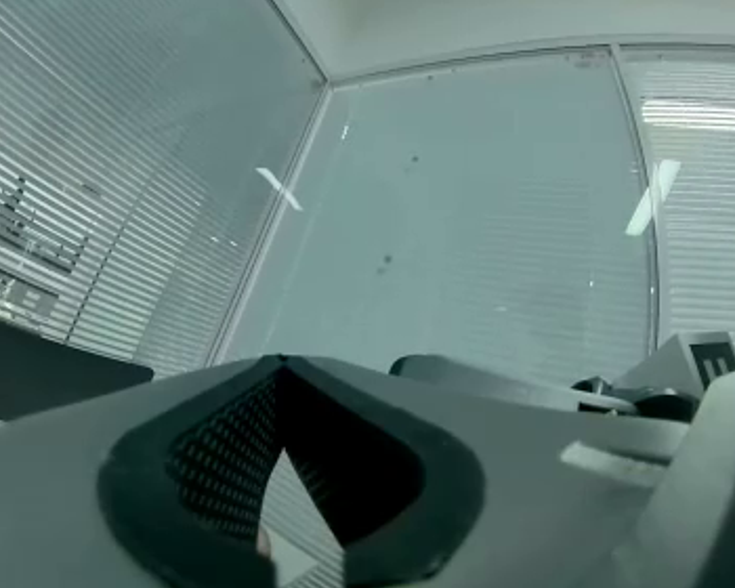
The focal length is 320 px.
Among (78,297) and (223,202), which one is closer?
(78,297)

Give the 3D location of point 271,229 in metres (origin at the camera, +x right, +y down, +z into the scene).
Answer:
(-0.342, -0.225, 1.097)

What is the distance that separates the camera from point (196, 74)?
2.201 feet

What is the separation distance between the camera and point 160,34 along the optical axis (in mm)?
530

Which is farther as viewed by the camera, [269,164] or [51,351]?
[269,164]

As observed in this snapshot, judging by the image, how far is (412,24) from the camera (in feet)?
3.793

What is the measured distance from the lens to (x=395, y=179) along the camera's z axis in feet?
3.225

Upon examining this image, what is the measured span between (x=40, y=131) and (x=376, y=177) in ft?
3.162

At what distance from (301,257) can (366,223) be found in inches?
9.59

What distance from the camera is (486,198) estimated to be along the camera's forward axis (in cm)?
86.9

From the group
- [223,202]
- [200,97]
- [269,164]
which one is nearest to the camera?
[200,97]

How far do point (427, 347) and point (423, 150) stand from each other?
23.82 inches

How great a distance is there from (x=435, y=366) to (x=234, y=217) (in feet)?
3.210

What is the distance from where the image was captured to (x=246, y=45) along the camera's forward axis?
0.786 metres

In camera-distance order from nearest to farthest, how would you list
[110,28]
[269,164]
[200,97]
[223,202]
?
[110,28] → [200,97] → [223,202] → [269,164]

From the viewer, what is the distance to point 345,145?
1.093 meters

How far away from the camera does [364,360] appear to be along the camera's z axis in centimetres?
88.1

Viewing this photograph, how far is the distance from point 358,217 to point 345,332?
36.1cm

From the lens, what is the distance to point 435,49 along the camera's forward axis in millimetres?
1073

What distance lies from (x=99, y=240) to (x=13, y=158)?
0.938 ft

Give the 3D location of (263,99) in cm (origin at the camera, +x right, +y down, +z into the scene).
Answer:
(-34.5, -67.7, 92.5)

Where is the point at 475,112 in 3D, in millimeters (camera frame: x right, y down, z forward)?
(383, -566, 936)
